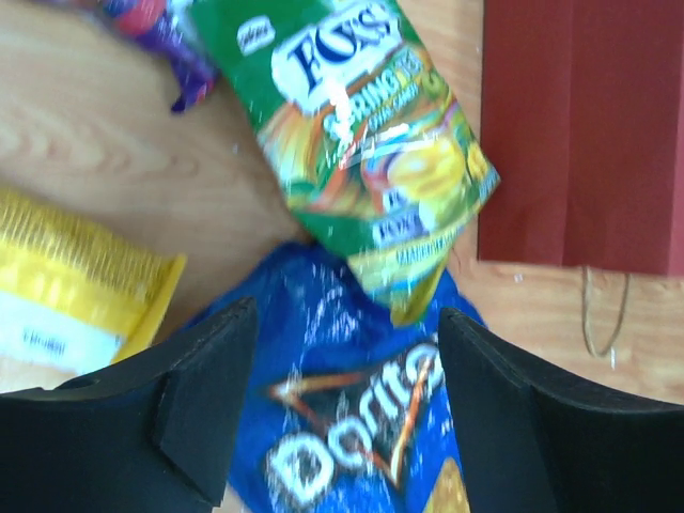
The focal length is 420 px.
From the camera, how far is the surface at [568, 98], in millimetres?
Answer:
Roughly 229 millimetres.
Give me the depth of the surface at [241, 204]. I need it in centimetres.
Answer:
20.6 centimetres or so.
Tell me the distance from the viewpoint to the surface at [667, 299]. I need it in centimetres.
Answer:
Estimated at 42.9 centimetres.
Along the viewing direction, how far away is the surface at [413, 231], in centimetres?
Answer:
The camera is 20.3 centimetres from the surface at [413, 231].
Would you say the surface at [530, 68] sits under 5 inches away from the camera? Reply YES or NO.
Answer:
NO
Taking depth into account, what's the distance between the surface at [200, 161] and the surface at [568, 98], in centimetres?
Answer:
I'd say 19.9 centimetres.
